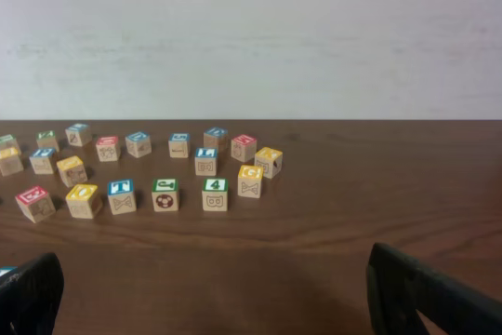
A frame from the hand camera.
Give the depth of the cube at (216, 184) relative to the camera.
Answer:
0.37 meters
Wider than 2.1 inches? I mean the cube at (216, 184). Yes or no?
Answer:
no
